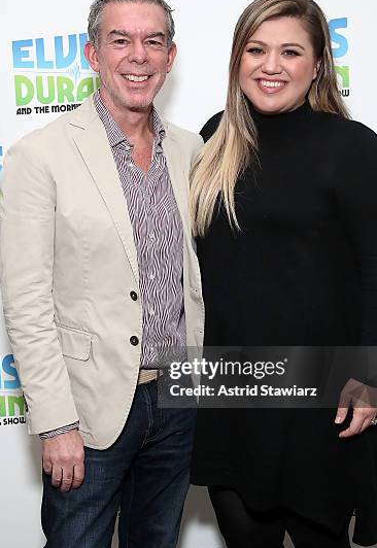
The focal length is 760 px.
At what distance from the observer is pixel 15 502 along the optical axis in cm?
238

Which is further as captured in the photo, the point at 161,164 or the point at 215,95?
the point at 215,95

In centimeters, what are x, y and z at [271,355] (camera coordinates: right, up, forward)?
(18, -18, 164)

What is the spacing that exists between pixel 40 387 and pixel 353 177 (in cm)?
77

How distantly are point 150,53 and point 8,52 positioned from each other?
681mm

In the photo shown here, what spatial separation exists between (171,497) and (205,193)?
2.43 ft

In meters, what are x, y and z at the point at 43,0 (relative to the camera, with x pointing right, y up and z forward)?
(-0.41, 0.77, 2.14)

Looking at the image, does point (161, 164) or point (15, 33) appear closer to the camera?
point (161, 164)

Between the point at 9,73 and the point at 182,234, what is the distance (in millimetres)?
844

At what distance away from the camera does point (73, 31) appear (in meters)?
2.14

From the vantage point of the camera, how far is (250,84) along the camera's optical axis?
1641 mm

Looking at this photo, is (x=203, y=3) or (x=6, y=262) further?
(x=203, y=3)

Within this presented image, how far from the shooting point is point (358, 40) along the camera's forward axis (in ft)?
7.01

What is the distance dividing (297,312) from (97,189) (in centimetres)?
49

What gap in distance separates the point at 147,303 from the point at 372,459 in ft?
1.99

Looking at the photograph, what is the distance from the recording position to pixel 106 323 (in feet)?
5.27

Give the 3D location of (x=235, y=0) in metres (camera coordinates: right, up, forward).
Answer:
(0.13, 0.77, 2.13)

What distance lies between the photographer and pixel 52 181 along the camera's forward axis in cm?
155

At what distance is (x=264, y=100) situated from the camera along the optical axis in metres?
1.62

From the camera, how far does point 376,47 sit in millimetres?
2141

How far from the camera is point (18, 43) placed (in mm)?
2154
